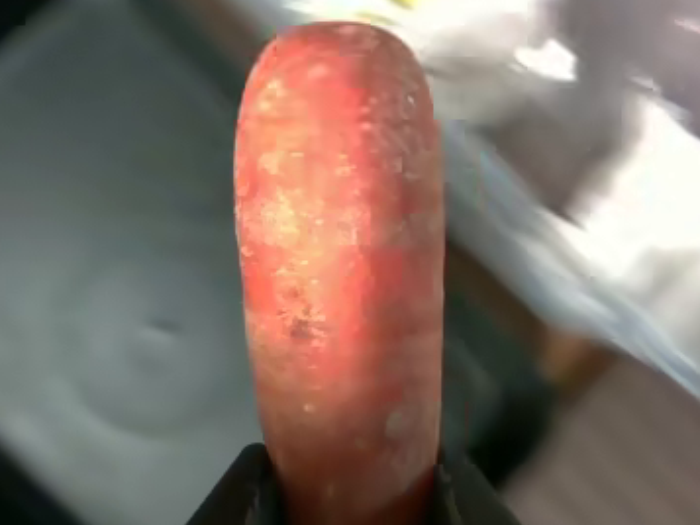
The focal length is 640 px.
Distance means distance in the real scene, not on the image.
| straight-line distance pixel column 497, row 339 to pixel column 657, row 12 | 15.0 centimetres. |
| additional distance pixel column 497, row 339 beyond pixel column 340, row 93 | 20.1 centimetres. |
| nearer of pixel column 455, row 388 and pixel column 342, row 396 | Pixel column 342, row 396. |
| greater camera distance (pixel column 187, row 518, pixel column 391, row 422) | Pixel column 187, row 518. |
